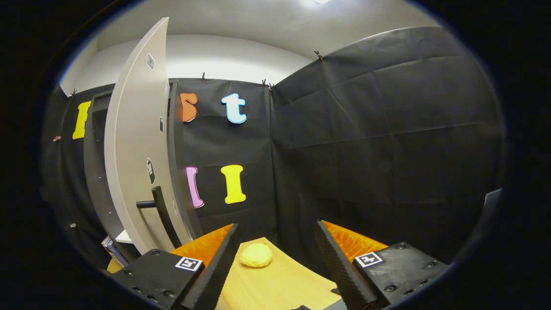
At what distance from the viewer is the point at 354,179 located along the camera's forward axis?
2.139ft

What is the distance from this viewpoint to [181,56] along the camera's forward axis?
940mm

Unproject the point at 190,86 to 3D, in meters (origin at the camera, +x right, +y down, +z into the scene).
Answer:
(-0.613, -0.561, 0.896)

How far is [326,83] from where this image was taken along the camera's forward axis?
2.497 feet

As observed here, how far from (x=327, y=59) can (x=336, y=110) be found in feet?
1.251

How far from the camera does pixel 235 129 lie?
1077 mm

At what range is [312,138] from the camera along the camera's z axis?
2.887 feet

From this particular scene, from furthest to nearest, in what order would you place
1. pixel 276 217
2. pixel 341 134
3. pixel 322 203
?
pixel 276 217 > pixel 322 203 > pixel 341 134

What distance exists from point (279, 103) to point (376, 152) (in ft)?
2.782

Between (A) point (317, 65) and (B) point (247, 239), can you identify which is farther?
(B) point (247, 239)

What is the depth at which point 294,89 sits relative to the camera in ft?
3.271

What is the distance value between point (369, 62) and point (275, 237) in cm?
148.3

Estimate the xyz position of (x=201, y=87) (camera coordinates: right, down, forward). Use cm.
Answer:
(-54.5, -56.3, 94.6)

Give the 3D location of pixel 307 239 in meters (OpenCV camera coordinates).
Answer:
(0.221, 0.651, 0.898)

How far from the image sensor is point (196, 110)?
91.3 centimetres

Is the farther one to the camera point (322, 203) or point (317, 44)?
point (317, 44)

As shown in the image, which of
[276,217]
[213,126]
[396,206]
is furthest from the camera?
[276,217]

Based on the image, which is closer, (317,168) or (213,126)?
(317,168)

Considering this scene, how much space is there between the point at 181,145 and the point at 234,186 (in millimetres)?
583

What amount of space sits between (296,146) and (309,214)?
0.500m

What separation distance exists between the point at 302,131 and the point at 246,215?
0.762 meters

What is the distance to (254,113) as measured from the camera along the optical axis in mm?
1184

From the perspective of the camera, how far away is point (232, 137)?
1053 millimetres
